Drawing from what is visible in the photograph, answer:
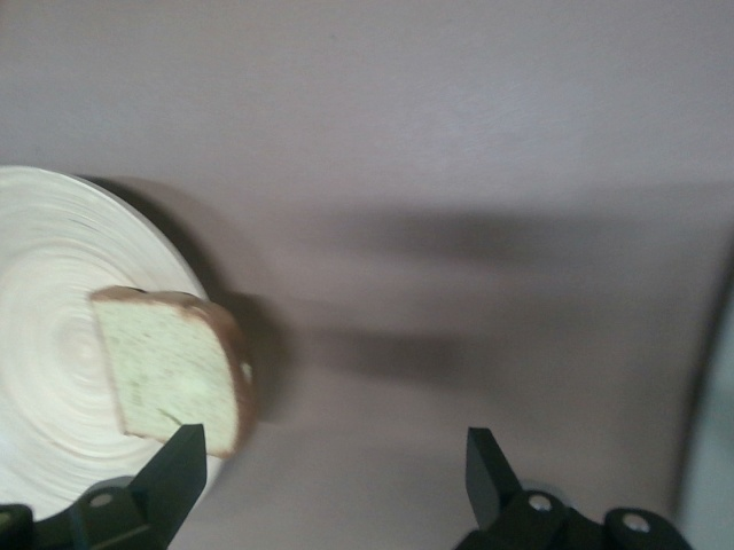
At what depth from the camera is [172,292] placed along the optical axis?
294 millimetres

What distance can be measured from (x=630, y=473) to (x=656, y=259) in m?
0.141

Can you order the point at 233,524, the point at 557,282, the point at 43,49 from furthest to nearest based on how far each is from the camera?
1. the point at 233,524
2. the point at 43,49
3. the point at 557,282

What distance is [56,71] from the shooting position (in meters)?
0.322

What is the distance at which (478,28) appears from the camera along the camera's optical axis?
25.3 cm

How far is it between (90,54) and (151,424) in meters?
0.264

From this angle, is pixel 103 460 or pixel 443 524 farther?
pixel 103 460

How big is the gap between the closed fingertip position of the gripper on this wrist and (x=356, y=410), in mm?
162

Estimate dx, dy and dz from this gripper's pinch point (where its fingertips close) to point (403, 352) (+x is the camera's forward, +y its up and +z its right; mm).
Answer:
(140, 8, 33)

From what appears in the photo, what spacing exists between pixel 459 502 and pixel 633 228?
0.219m

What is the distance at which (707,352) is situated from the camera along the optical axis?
259 millimetres

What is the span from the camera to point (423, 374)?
0.996ft

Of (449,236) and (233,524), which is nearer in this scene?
(449,236)

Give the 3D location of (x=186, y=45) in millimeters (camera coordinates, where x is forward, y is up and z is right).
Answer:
(295, 156, -123)

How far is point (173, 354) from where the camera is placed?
0.901 ft

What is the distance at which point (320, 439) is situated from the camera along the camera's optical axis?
0.334m

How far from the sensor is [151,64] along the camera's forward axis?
11.97 inches

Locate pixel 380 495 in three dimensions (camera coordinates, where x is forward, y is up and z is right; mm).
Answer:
(332, -165, 8)

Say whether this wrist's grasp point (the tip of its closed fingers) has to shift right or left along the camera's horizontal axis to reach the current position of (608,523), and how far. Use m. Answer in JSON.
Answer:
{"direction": "right", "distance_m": 0.064}

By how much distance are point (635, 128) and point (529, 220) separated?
0.075m

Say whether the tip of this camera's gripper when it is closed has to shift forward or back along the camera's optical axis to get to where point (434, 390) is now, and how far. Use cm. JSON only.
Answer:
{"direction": "forward", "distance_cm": 14.1}

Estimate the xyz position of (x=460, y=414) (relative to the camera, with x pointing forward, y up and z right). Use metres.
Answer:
(0.304, -0.094, 0.062)

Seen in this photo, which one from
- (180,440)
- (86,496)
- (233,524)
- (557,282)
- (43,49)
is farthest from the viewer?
(233,524)

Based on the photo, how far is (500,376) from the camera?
292 millimetres

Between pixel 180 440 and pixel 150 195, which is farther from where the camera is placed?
pixel 150 195

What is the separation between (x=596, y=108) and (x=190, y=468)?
26.4 cm

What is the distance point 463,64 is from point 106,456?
41.2cm
